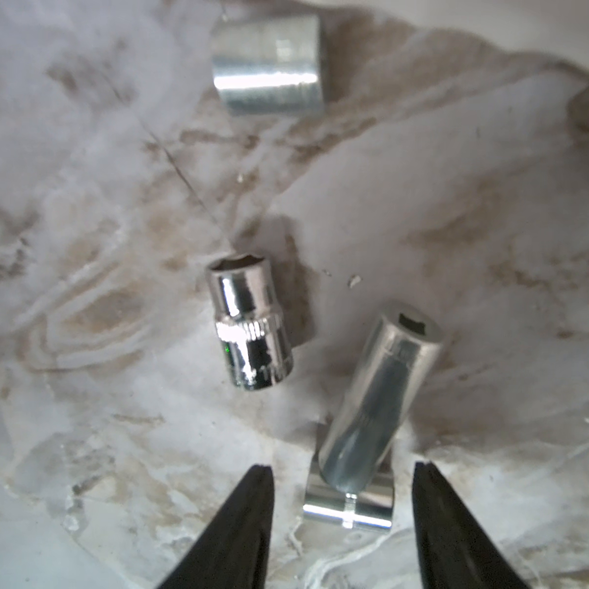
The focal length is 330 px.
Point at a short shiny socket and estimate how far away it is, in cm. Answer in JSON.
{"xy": [250, 326], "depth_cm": 7.6}
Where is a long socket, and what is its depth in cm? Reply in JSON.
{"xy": [383, 388], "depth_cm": 7.9}
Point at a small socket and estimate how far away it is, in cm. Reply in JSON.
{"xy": [347, 502], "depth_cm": 9.6}
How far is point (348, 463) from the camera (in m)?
0.09
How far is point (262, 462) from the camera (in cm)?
11.2
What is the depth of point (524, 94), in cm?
6.8
